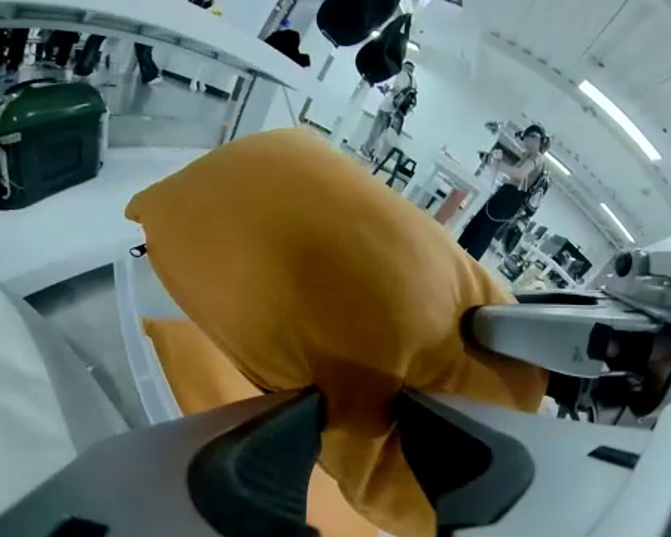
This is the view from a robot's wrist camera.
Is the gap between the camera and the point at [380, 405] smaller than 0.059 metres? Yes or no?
No
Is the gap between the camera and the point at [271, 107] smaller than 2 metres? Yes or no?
Yes
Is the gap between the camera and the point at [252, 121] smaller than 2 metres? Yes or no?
Yes
